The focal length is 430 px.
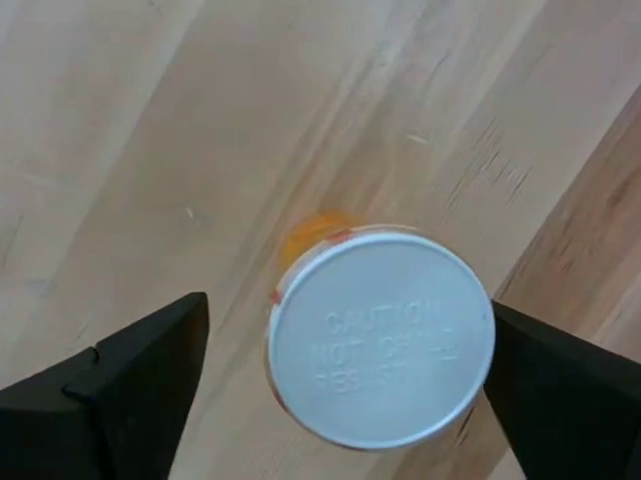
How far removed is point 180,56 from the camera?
0.130m

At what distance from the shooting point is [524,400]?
0.276ft

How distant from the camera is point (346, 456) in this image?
161 mm

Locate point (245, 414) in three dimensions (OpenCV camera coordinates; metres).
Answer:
(-0.027, 0.062, 0.153)

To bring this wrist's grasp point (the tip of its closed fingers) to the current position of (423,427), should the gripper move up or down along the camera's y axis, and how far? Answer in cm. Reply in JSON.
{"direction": "down", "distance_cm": 1.8}

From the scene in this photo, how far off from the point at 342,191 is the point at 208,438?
10.0cm

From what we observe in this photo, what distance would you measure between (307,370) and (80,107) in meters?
0.107

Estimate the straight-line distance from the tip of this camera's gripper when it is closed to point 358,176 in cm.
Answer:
5.3

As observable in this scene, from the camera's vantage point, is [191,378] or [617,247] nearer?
[191,378]

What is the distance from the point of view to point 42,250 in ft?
0.441

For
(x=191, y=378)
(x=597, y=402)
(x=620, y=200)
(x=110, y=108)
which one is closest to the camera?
(x=597, y=402)

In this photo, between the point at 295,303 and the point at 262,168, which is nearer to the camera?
the point at 295,303

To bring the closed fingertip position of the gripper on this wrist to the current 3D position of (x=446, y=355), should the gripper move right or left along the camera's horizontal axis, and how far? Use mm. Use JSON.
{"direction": "right", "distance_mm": 19}

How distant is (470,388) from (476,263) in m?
0.074

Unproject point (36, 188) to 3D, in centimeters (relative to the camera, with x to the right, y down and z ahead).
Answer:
(-8.9, -1.6, 13.1)

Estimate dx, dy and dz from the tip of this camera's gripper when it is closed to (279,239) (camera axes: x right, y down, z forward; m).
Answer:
(-0.020, -0.020, 0.034)

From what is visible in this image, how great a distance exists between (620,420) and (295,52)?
121 millimetres

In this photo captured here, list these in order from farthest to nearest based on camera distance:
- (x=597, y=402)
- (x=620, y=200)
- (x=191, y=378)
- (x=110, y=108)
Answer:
(x=620, y=200)
(x=110, y=108)
(x=191, y=378)
(x=597, y=402)

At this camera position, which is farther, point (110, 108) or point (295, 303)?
point (110, 108)

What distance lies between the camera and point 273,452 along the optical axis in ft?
0.516

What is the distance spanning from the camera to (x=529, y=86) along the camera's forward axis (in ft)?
0.474

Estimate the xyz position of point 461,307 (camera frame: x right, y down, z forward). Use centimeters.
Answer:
(2.7, 1.3, 8.5)

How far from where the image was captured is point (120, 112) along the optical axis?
130 mm

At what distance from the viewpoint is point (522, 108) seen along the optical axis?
0.478ft

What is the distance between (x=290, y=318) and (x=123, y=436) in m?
0.033

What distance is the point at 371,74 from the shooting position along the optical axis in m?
0.138

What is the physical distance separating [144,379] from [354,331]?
0.038 meters
